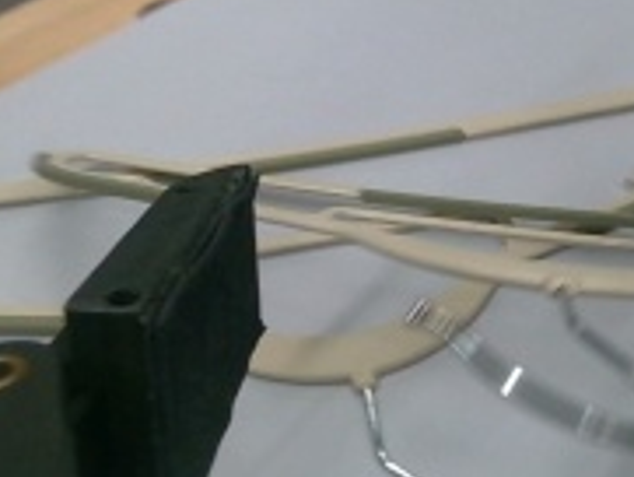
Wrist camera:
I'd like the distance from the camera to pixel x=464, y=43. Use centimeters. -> 40.7cm, roughly.
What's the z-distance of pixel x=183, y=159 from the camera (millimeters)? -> 359mm or so.
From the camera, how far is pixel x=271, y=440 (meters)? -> It's about 0.267m away.
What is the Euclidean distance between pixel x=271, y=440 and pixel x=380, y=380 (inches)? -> I get 1.7in.
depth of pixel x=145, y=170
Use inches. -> Around 13.9in.
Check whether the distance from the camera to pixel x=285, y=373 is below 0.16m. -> no
